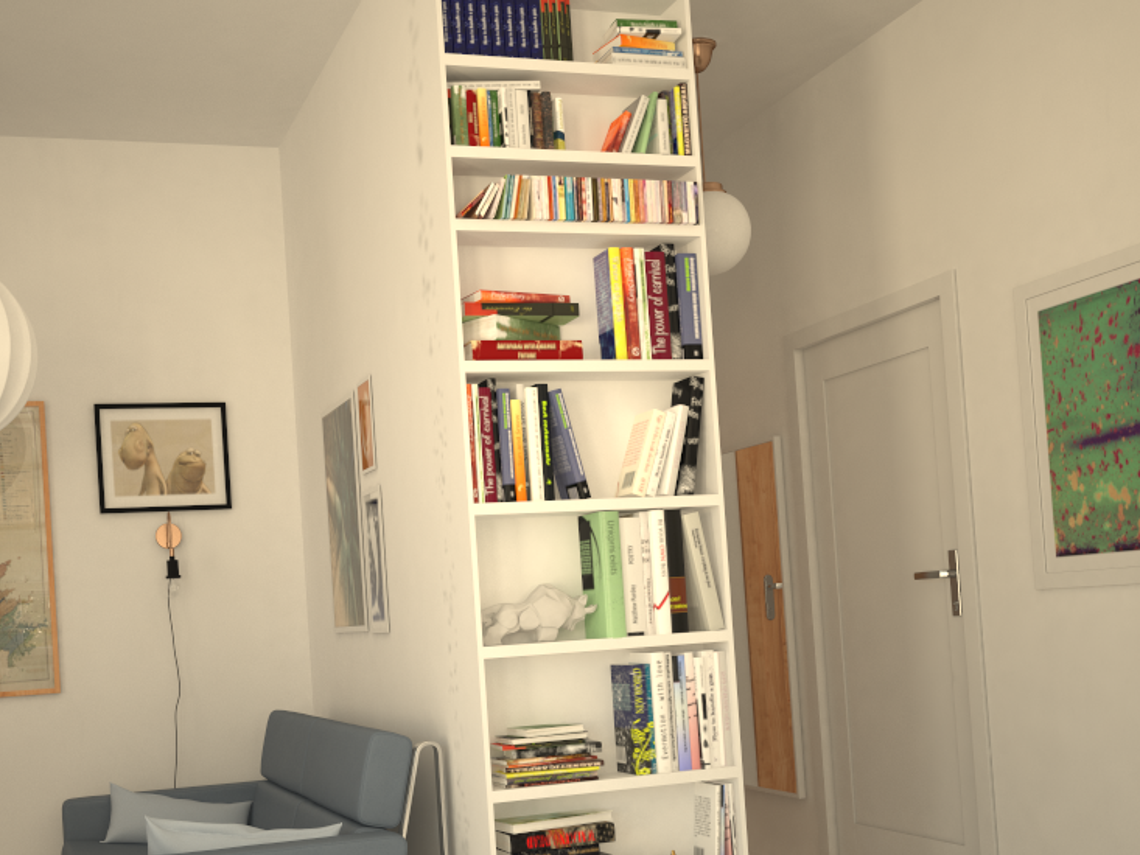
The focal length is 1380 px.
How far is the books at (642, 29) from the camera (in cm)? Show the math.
Edge pixels: (604, 31), (681, 30)
True span ~ 20.7 cm
Span in pixels = sqrt((681 - 604)**2 + (31 - 30)**2) = 77 px
Depth = focal length * true span / span in pixels = 1380 * 20.7 / 77 = 371.0 cm
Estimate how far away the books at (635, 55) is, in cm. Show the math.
Edge pixels: (598, 54), (685, 58)
True span ~ 23.6 cm
Span in pixels = sqrt((685 - 598)**2 + (58 - 54)**2) = 87 px
Depth = focal length * true span / span in pixels = 1380 * 23.6 / 87 = 374.3 cm
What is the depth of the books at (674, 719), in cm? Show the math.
Edge pixels: (672, 655), (677, 770)
True span ~ 30.7 cm
Span in pixels = sqrt((677 - 672)**2 + (770 - 655)**2) = 115 px
Depth = focal length * true span / span in pixels = 1380 * 30.7 / 115 = 368.4 cm
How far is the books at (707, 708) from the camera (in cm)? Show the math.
Edge pixels: (704, 651), (714, 766)
True span ~ 30.9 cm
Span in pixels = sqrt((714 - 704)**2 + (766 - 651)**2) = 115 px
Depth = focal length * true span / span in pixels = 1380 * 30.9 / 115 = 370.8 cm
